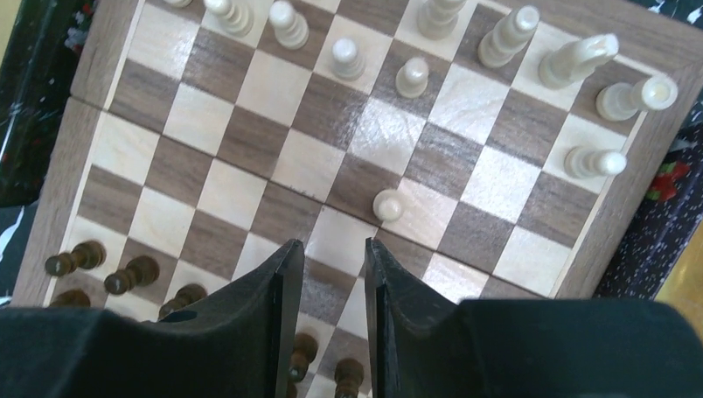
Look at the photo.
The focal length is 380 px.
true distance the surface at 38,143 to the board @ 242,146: 11.1 centimetres.
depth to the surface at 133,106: 19.5 centimetres.
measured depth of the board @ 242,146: 19.3 centimetres.
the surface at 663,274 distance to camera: 15.7 centimetres.
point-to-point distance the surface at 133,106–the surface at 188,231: 7.0 centimetres.
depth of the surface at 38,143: 19.9 centimetres.
